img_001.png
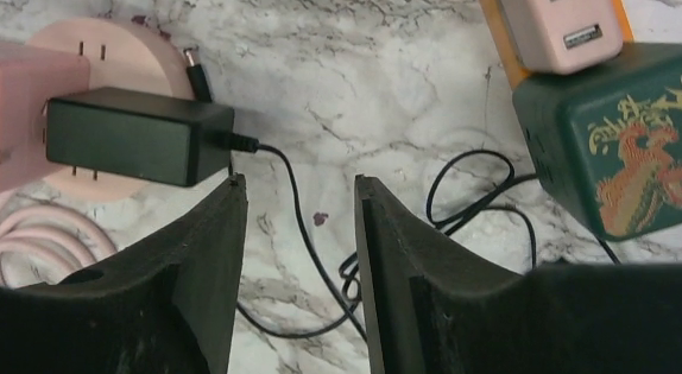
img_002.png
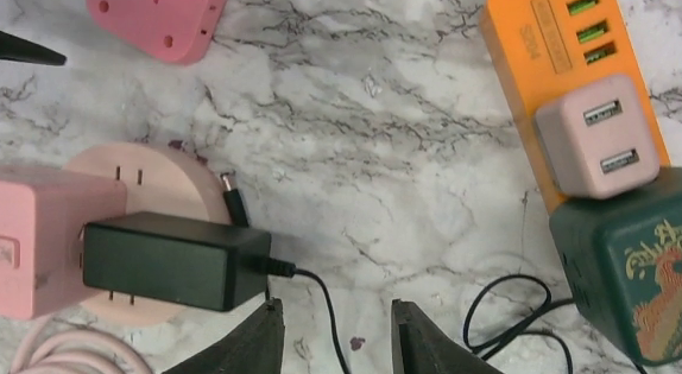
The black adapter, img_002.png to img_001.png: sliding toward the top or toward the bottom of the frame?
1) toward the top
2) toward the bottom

1

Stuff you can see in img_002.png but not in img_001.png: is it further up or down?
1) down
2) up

2

